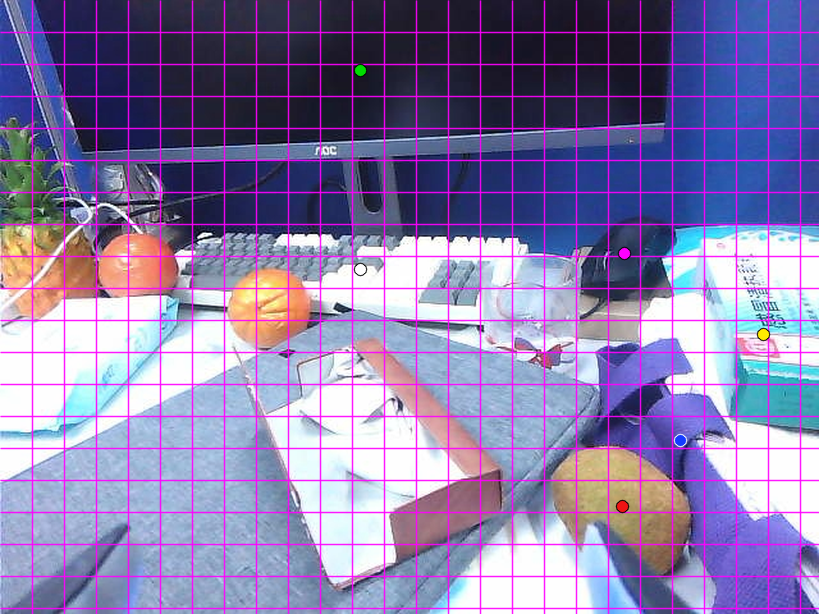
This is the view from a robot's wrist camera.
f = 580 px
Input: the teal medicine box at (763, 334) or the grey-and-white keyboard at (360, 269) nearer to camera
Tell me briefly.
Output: Should be the teal medicine box.
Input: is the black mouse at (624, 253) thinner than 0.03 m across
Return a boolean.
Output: False
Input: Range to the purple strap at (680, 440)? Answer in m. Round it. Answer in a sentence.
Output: The purple strap at (680, 440) sits about 0.31 m away.
